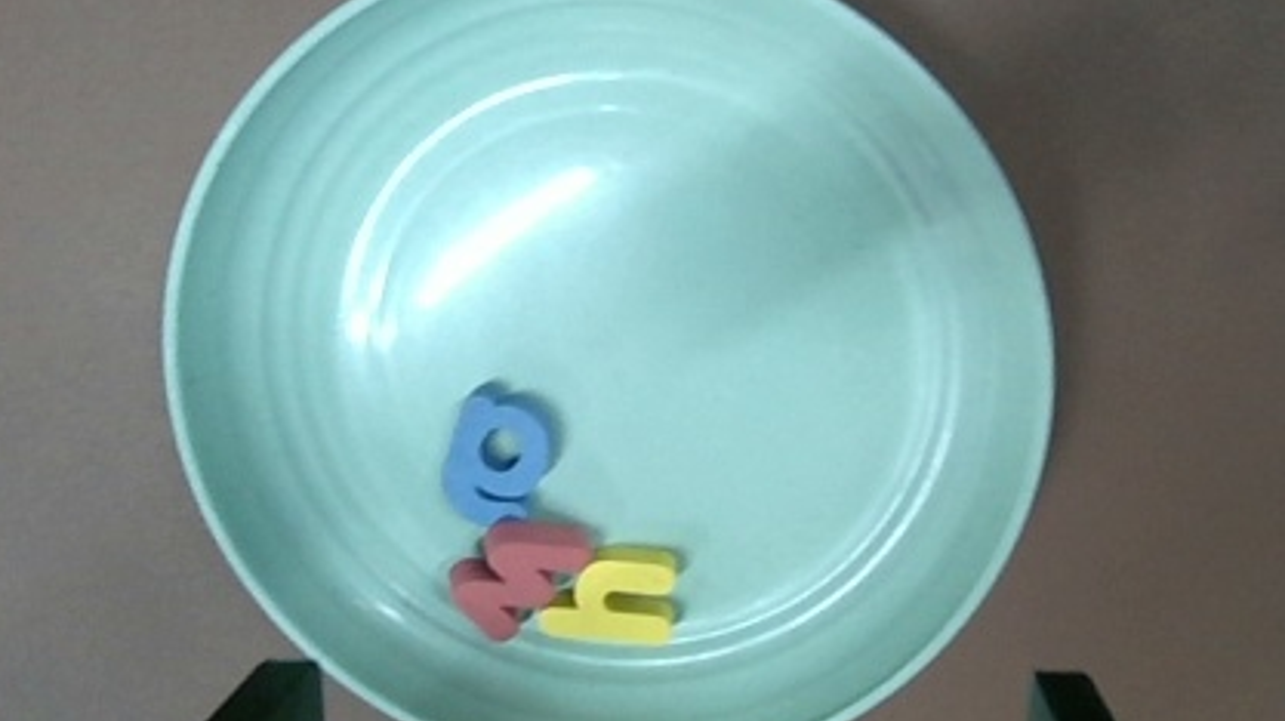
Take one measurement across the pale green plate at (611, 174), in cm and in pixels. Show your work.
Physical size ~ 19.6 cm
Edges: (167, 354), (1049, 354)
Apparent size = 1049 - 167 = 882 px
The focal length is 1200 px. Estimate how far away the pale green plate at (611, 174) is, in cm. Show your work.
Distance = focal length * physical size / apparent size = 1200 * 19.6 / 882 = 26.7 cm
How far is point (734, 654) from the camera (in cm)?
30.0
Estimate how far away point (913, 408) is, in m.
0.28
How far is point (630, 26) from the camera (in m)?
0.26
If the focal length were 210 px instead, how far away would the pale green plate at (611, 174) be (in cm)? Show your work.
Distance = focal length * physical size / apparent size = 210 * 19.6 / 882 = 4.7 cm
